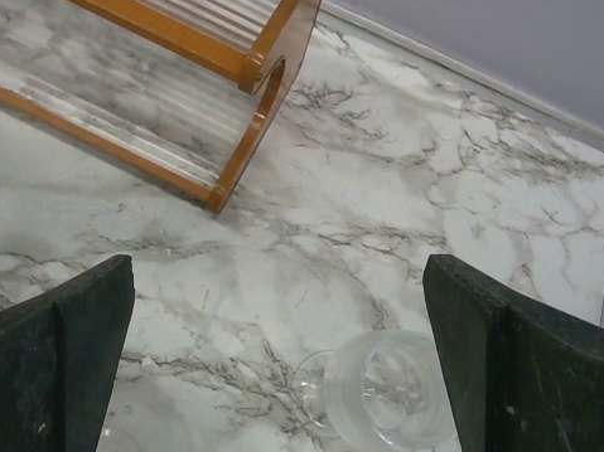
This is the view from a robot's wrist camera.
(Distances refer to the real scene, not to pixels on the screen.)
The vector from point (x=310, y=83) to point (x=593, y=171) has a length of 12.9 inches.
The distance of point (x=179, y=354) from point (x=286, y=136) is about 8.8 inches.
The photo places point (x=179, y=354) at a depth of 15.9 inches.
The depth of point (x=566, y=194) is 20.7 inches.
